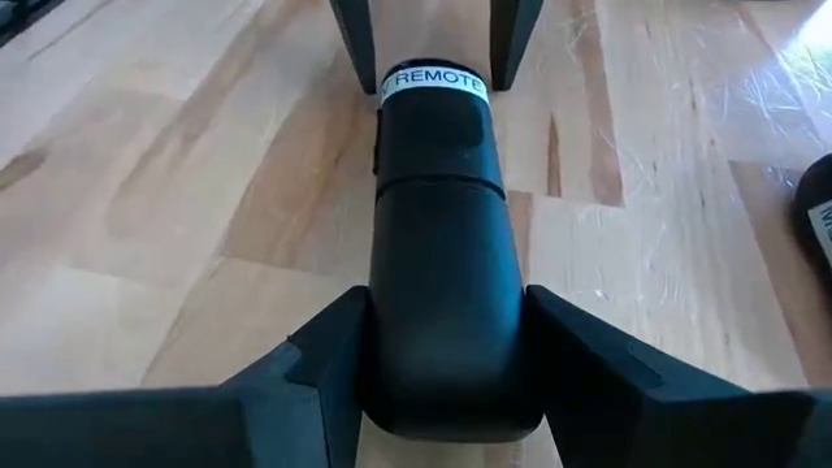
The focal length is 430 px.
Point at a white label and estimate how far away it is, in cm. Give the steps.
Position in the image: (420, 77)
Edge pixels: (381, 86), (484, 84)
Size in pixels = √((484 - 381)² + (86 - 84)²) = 103 px
Real size ≈ 3.8 cm
Depth = focal length · real size / size in pixels = 430 · 3.8 / 103 = 15.9 cm
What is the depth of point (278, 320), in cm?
11.8
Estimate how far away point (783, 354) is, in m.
0.120
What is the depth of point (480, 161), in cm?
12.6
